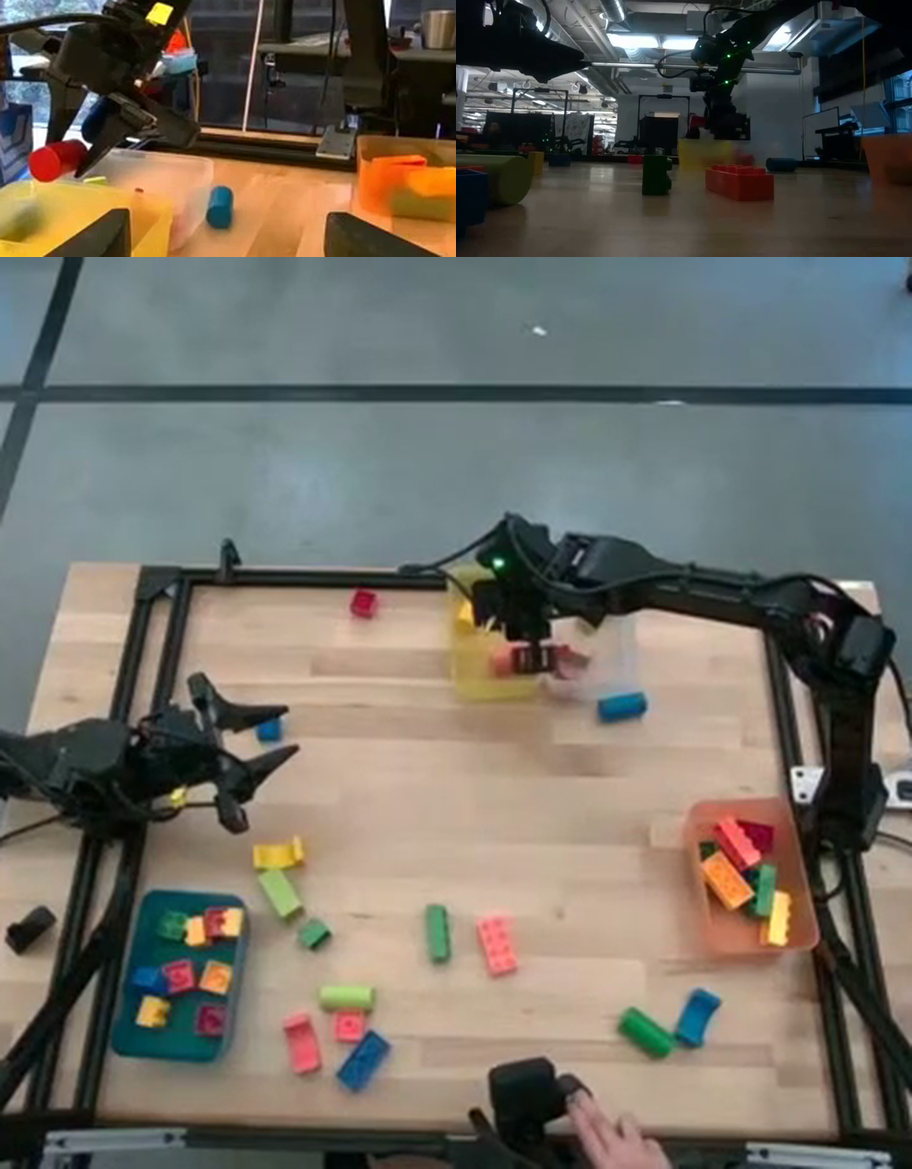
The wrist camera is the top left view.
Identify the one closer to the camera: the spot at (341, 200) or the red block at (56, 161).
The red block at (56, 161)

Checking: how far is the spot at (182, 53) from my camera right now? No need to be exact. Don't use digits.
Two hundred fifty-one centimetres

Which object, the spot at (409, 66) or the spot at (428, 184), has more distance to the camera?
The spot at (409, 66)

If you measured from the camera, would the spot at (64, 250) or the spot at (42, 209) be closer?
The spot at (64, 250)

What's the camera's distance to the spot at (8, 12)? No need to be exact. Don't use digits.
Three hundred fifty-one centimetres

Distance of the red block at (56, 161) relative to the spot at (409, 66)? No need to be exact. Don't use digits.
Eighty-one centimetres

